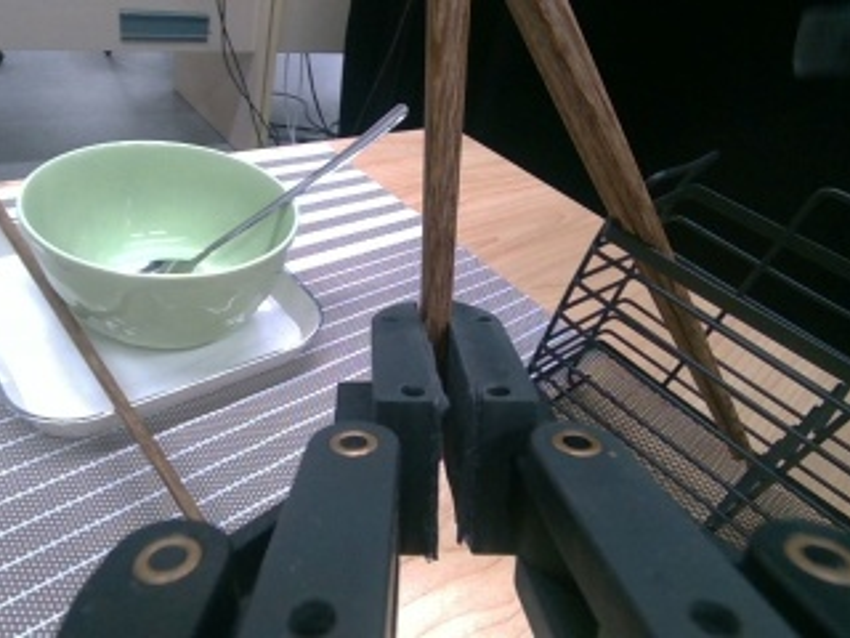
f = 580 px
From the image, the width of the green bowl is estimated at 11.1 cm.
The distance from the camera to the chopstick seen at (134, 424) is 22.1 cm.
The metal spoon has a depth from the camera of 29.0 cm.
